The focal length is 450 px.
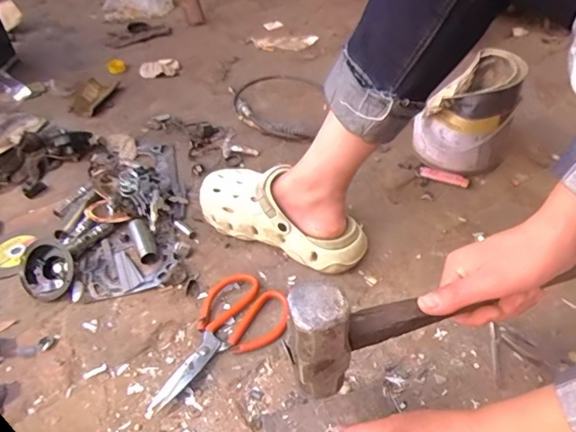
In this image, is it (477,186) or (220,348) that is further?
(477,186)

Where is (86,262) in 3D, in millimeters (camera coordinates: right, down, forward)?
(-281, 65, 629)

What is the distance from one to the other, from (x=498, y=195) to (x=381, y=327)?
0.487 meters

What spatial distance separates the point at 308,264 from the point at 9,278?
0.406 meters

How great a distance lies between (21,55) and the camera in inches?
40.45

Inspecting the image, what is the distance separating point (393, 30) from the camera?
46.1cm

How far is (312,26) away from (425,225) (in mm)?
785

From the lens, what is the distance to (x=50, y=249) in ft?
1.983

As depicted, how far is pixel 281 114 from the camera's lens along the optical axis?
0.898 meters

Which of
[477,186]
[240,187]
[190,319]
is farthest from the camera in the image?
[477,186]

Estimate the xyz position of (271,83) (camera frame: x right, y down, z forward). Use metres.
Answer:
(-0.037, -0.289, 0.986)

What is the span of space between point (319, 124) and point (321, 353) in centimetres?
61.1

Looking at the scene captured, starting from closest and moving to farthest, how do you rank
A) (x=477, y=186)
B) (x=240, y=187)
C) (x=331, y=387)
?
(x=331, y=387), (x=240, y=187), (x=477, y=186)

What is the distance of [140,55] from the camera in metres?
1.085

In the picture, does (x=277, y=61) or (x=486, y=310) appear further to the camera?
(x=277, y=61)

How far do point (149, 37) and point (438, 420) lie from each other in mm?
1129

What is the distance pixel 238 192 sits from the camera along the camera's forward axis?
2.123 feet

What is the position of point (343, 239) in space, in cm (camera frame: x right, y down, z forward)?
(7.3, 3.2, 59.7)

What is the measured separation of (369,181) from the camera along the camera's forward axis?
759mm

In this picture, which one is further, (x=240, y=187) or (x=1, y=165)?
(x=1, y=165)

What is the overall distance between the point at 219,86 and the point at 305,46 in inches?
11.09

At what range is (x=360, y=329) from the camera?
0.341 m

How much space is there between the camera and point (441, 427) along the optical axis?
0.343 m
